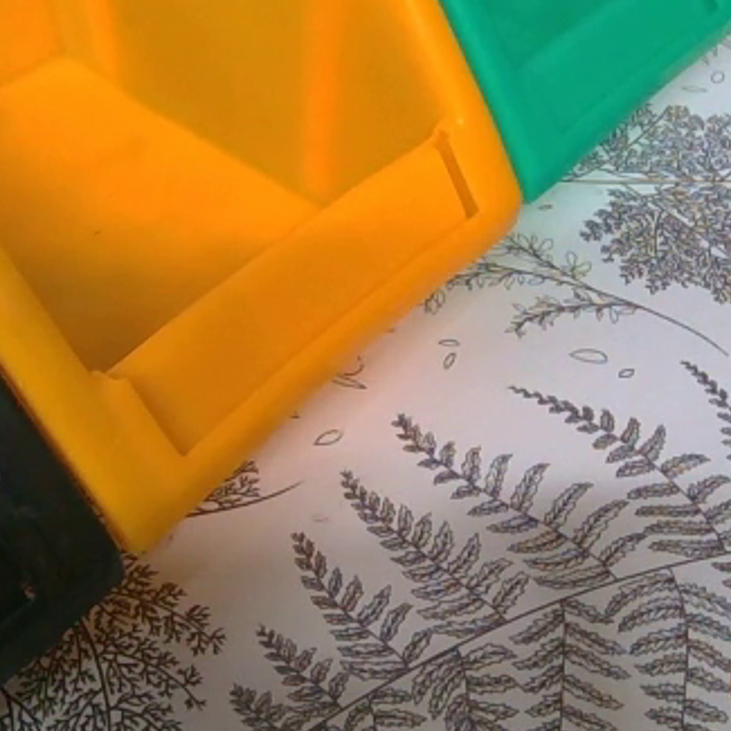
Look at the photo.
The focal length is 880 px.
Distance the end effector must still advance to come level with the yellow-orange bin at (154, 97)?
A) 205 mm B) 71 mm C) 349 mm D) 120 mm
A) 205 mm
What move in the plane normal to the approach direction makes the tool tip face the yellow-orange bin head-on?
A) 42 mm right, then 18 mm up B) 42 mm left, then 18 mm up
B) 42 mm left, then 18 mm up
